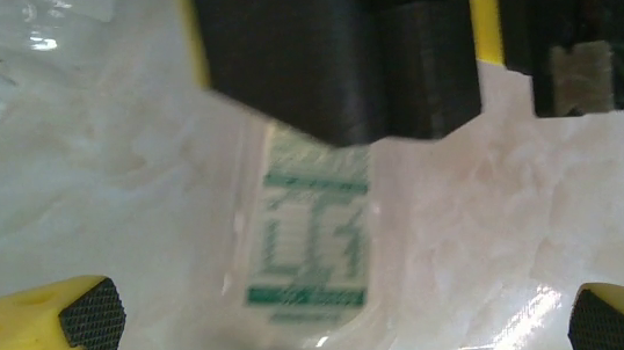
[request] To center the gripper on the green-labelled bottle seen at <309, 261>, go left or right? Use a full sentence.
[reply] The green-labelled bottle seen at <309, 261> is positioned to the gripper's left.
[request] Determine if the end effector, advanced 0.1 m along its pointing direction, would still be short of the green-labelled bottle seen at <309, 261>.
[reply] no
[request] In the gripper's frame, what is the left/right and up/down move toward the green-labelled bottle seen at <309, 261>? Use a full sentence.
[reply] The alignment correction needed for the green-labelled bottle seen at <309, 261> in the end effector's frame is 0.013 m to the left and 0.043 m down.
